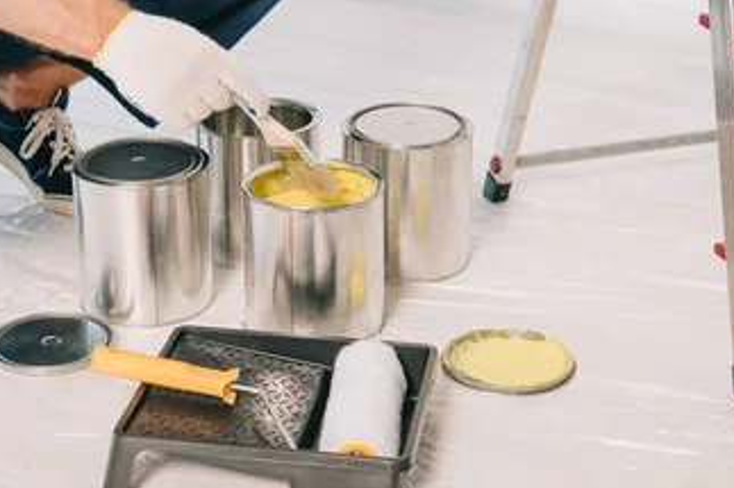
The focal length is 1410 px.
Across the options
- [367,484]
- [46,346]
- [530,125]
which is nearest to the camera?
[367,484]

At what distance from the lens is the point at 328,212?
170cm

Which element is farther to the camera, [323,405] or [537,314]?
[537,314]

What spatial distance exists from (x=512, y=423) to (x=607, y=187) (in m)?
0.73

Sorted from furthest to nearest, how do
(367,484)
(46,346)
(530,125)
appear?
1. (530,125)
2. (46,346)
3. (367,484)

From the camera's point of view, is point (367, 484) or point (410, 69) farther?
point (410, 69)

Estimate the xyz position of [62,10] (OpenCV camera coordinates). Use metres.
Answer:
(-0.37, -0.28, 1.68)

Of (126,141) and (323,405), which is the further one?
(126,141)

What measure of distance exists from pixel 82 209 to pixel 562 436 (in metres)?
0.68

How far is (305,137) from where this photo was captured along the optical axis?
6.46ft

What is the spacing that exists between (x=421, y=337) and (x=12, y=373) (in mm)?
523

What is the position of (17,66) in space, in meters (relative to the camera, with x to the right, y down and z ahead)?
(-0.54, -0.27, 2.13)

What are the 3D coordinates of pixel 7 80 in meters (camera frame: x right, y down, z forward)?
(-0.55, -0.25, 2.14)

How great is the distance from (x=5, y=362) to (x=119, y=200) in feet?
0.81

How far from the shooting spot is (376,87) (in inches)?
105

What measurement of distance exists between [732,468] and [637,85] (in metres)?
1.28

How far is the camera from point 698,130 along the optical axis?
2.43 m

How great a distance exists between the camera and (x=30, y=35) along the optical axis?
5.56 ft

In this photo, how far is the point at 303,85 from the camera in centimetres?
269

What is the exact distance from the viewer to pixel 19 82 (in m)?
2.13

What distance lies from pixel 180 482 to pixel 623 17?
71.1 inches

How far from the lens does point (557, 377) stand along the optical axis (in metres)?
1.71

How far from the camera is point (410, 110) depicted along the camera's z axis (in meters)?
2.02
